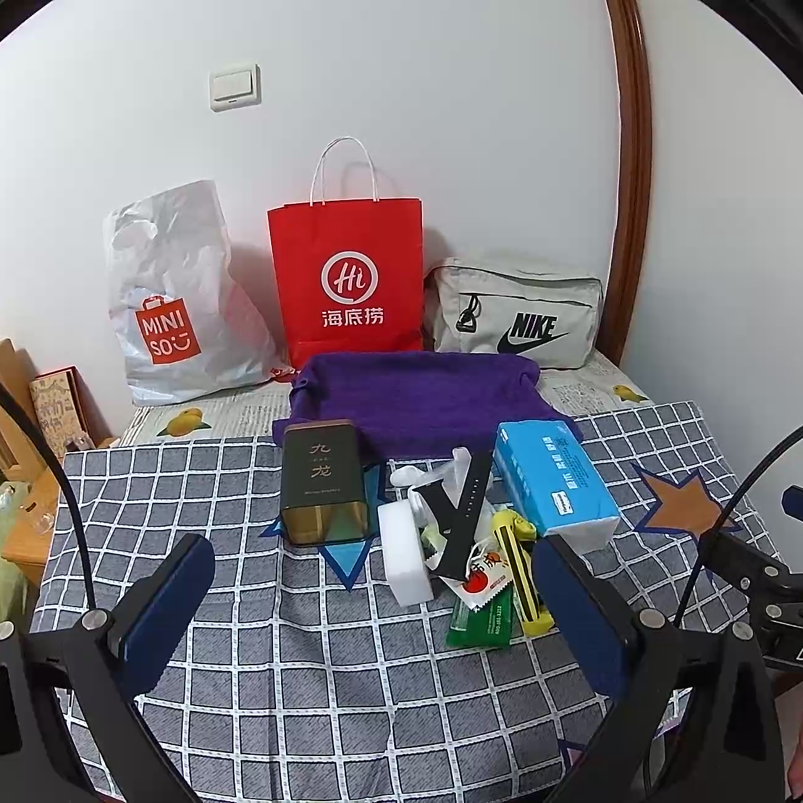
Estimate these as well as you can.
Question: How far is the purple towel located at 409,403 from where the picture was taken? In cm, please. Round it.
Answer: 54 cm

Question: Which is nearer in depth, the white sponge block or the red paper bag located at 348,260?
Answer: the white sponge block

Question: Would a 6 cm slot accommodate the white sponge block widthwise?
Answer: yes

